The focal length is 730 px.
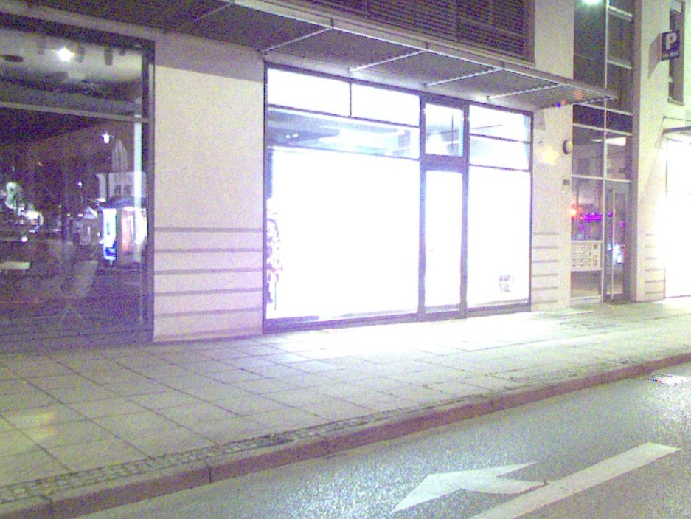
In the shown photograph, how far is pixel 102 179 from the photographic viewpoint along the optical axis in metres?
11.7

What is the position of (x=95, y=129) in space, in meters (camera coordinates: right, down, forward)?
(-4.22, -2.11, 12.09)

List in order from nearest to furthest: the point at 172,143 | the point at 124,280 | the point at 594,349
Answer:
the point at 172,143 → the point at 594,349 → the point at 124,280

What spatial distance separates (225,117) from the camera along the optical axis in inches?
361

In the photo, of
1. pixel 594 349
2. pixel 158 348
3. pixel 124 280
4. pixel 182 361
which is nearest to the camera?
pixel 182 361

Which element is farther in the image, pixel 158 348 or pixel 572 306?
pixel 572 306

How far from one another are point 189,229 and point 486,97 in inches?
241

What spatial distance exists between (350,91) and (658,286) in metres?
9.03

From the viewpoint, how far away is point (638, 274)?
16.3 m

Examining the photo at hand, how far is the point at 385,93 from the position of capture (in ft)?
39.7

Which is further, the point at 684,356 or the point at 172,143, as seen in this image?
the point at 684,356

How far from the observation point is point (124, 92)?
11318mm

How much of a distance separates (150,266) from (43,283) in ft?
4.85

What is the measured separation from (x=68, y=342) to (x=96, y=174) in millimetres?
4755

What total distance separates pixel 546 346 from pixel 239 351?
3.90 meters

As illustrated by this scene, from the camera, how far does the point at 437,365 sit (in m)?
7.92

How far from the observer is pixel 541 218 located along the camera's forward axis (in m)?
13.8

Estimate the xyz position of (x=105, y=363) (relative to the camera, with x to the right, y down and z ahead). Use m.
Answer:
(-2.40, 1.00, 7.21)

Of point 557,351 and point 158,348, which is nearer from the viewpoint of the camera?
point 158,348

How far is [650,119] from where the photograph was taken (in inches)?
646

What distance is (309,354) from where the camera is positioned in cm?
830

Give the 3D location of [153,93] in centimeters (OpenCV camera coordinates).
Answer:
(-227, -188, 847)

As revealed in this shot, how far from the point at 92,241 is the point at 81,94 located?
2042mm
